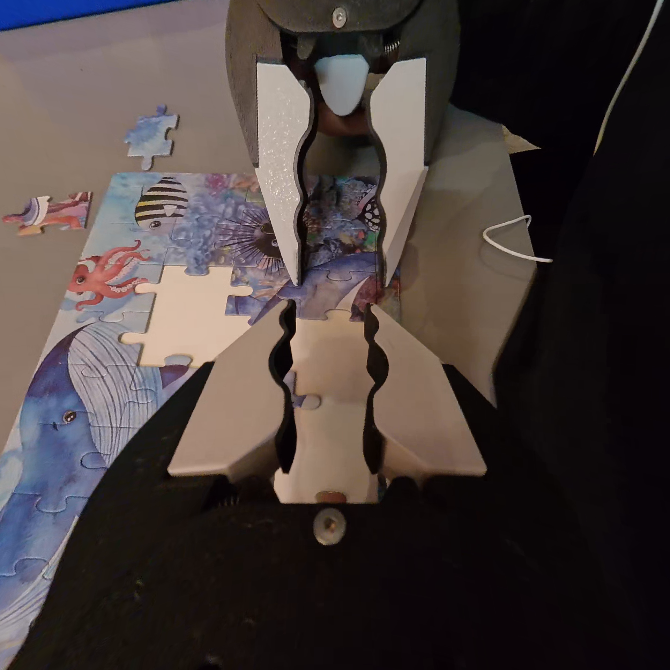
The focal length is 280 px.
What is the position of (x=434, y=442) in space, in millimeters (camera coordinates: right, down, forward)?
(24, 26, 69)

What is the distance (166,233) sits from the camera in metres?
0.197

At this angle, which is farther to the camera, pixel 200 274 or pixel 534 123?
pixel 534 123

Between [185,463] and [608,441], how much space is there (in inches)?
6.40

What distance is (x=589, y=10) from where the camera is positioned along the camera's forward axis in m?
0.168

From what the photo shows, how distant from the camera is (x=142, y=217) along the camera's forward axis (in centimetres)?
20.2

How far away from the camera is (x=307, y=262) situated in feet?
0.612

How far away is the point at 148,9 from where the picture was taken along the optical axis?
29.3 cm

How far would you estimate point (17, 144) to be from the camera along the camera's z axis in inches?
9.09

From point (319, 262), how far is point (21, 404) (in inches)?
7.53

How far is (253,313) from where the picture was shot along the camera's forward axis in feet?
0.577

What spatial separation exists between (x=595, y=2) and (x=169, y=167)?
295mm

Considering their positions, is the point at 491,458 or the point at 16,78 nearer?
the point at 491,458

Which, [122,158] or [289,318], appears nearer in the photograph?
[289,318]

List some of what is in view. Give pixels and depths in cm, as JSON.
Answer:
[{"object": "grey table", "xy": [90, 90], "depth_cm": 25.2}]

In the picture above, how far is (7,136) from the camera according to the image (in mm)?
234

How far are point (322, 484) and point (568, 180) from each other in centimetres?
27.0

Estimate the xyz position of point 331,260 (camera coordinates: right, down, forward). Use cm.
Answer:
(-0.2, -5.0, 18.7)
